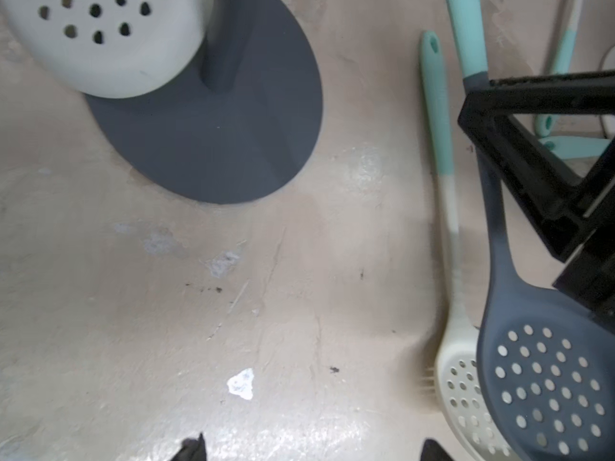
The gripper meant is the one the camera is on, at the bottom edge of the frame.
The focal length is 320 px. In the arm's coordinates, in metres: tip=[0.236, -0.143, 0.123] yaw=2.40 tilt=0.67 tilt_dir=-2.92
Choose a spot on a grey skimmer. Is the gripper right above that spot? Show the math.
Grey skimmer: pixel (565, 391)
Going straight down, the gripper lands at: (239, 374)
Gap right in the image ≈ 0.149 m
Gap up in the image ≈ -0.003 m
Image right, in the arm's axes = (cos(yaw), sin(yaw)) = (cos(2.40), sin(2.40)) = (-0.737, 0.675)
Image up, in the arm's axes = (-sin(yaw), cos(yaw)) = (-0.675, -0.737)
Move = gap right × image right + gap up × image up = 0.149 × (-0.737, 0.675) + (-0.003) × (-0.675, -0.737) = (-0.108, 0.103) m
New position = tip + move = (0.236, -0.143) + (-0.108, 0.103) = (0.128, -0.040) m
Length of the move = √((-0.108)² + 0.103²) = 0.149 m
Lined up (within 0.02 m)? 0.149 ≥ 0.02, so no
